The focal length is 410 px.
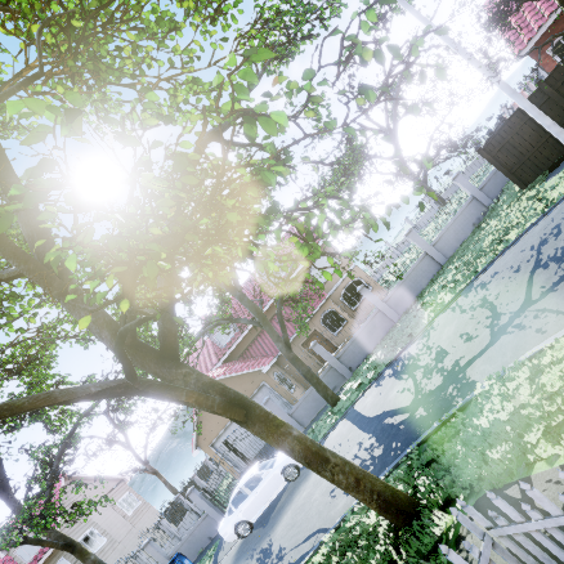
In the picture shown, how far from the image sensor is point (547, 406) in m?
5.50

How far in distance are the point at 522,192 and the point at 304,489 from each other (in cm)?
1410

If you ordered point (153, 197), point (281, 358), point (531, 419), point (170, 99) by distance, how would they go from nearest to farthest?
point (153, 197)
point (531, 419)
point (170, 99)
point (281, 358)

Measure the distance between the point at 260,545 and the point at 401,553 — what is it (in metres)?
8.44

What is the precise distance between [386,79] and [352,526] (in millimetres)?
7983

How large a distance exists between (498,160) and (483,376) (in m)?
11.3

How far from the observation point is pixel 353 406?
15780 mm

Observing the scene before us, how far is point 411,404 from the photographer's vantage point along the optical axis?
34.0ft

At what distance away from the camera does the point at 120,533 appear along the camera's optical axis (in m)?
29.7

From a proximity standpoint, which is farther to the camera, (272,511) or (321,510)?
(272,511)

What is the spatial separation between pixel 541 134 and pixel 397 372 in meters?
10.3

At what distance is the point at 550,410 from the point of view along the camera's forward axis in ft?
17.7

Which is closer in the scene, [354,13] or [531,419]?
[354,13]

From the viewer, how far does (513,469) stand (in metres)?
5.22

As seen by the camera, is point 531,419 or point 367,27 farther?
point 531,419

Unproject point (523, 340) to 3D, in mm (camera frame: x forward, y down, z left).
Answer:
(7583, 1157, -4755)

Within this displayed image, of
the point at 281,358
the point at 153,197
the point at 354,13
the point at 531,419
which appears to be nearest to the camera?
the point at 354,13

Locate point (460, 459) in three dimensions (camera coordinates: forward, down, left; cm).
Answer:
(628, 286, -288)

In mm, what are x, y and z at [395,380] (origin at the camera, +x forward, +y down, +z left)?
(13151, 3261, -3793)

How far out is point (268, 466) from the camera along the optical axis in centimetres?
1689

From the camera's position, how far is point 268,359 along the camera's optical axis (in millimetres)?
26632

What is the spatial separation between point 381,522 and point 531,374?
11.9 feet

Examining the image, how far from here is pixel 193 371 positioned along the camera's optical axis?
6.75 meters
